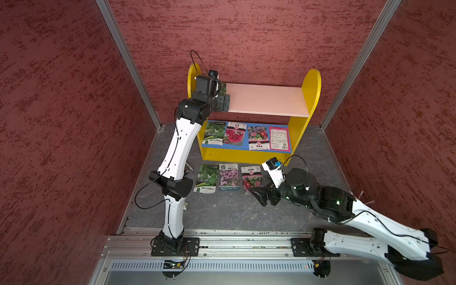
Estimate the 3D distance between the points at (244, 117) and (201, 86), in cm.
72.1
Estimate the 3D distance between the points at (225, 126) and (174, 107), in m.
0.393
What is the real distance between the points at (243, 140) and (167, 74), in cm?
56.5
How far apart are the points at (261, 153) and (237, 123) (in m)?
0.237
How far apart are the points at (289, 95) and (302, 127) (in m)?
0.161
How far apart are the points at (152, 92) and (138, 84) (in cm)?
8.6
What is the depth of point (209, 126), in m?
1.019
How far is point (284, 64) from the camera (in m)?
0.917
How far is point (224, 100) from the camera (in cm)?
67.4
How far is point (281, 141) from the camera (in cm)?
95.7
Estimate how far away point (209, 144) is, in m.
0.949
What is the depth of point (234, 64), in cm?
91.7
